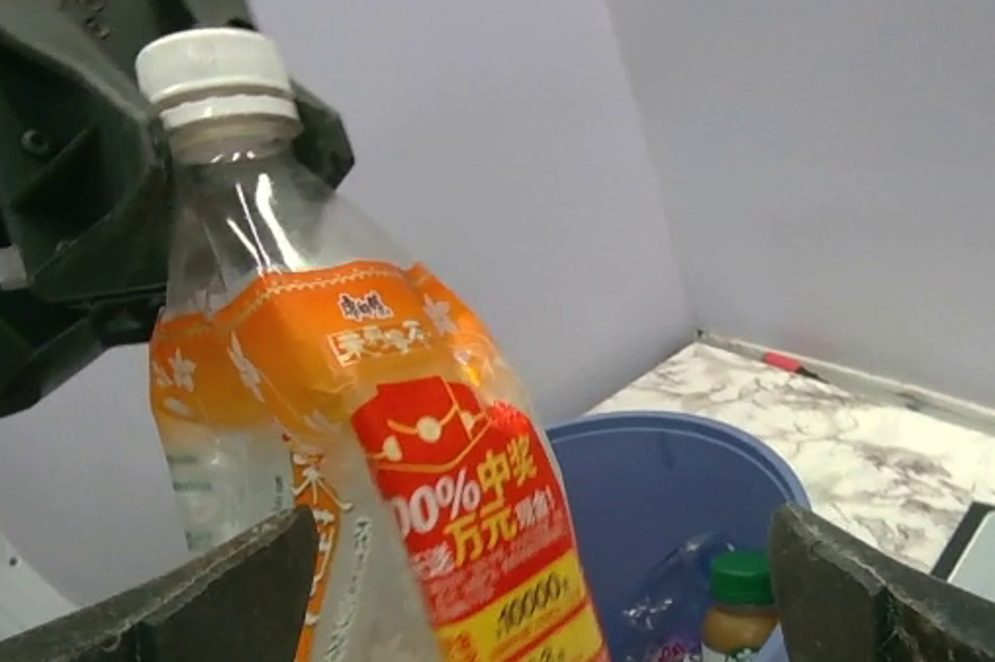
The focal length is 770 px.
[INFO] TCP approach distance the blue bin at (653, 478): 0.19 meters.
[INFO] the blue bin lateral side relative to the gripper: Right.
